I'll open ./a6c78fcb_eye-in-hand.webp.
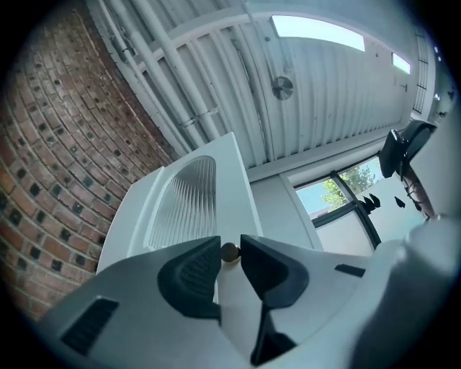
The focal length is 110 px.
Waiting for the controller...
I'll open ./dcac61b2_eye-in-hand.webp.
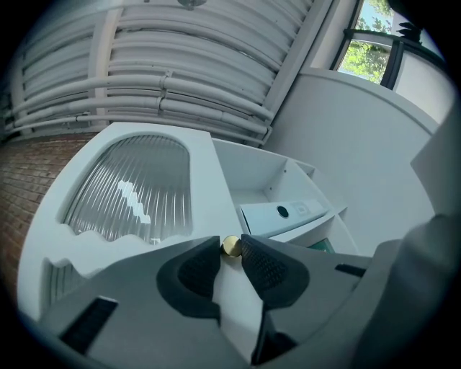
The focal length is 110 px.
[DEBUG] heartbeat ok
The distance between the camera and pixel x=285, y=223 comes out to 0.2 metres.
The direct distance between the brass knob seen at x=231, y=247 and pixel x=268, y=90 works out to 1.7 metres.
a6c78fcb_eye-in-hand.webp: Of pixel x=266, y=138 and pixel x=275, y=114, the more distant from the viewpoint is pixel x=266, y=138.
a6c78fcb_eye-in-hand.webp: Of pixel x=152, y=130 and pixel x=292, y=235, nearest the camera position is pixel x=152, y=130.
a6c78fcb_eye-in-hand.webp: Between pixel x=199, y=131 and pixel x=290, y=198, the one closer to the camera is pixel x=199, y=131.
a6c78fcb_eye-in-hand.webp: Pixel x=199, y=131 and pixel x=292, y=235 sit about 1.5 metres from each other.
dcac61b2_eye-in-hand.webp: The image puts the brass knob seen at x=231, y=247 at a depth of 0.1 metres.
